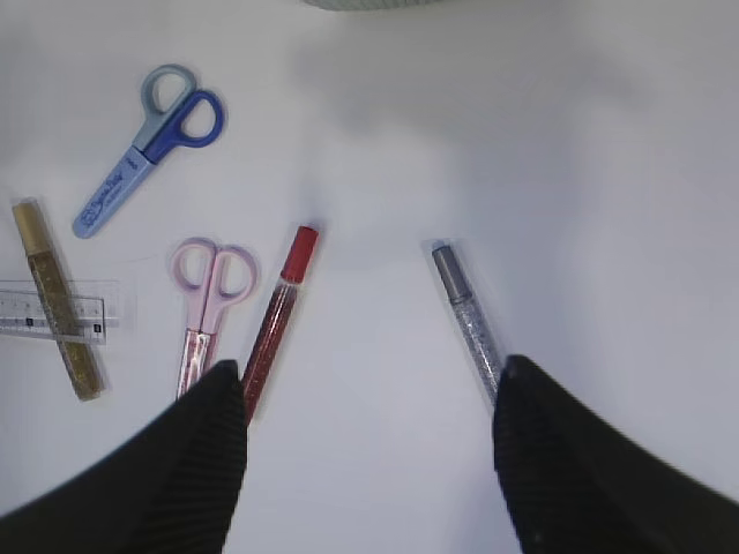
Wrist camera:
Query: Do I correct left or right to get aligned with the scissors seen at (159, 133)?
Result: Left.
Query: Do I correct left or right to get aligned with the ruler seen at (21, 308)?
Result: Left.
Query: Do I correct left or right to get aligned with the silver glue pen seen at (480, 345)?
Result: Right.
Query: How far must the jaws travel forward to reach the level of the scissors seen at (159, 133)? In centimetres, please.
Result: 24.4 cm.
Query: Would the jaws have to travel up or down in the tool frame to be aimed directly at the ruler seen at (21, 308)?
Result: Down.
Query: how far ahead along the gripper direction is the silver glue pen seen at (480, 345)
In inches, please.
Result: 6.8 in.
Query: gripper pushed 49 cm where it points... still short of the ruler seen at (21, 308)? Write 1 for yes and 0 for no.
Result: 0
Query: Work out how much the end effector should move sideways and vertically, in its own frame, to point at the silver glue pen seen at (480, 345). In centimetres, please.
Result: Right 6.8 cm, down 10.8 cm.
